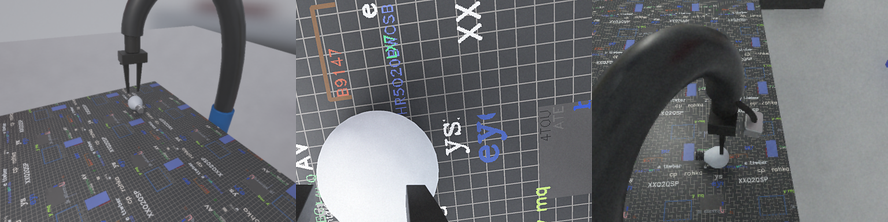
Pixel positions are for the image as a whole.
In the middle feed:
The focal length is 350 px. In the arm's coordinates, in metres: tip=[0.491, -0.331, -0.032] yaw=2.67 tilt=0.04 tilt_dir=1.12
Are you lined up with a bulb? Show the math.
Bulb: at (374, 167)
Where the gripper would land: (364, 172)
Gap right in the image: about 0.004 m
Gap up in the image: about 0.002 m
Image right, in the arm's axes = (cos(yaw), sin(yaw)) = (cos(2.67), sin(2.67)) = (-0.891, 0.454)
Image up, in the arm's axes = (-sin(yaw), cos(yaw)) = (-0.454, -0.891)
Move = gap right * image right + gap up * image up = 0.004 * (-0.891, 0.454) + 0.002 * (-0.454, -0.891) = (-0.004, 0.000) m
Goal = tip + move = (0.491, -0.331) + (-0.004, 0.000) = (0.487, -0.331) m
Length of the move = sqrt((-0.004)^2 + 0.000^2) = 0.004 m
Lined up (within 0.02 m)? 0.004 < 0.02, so yes
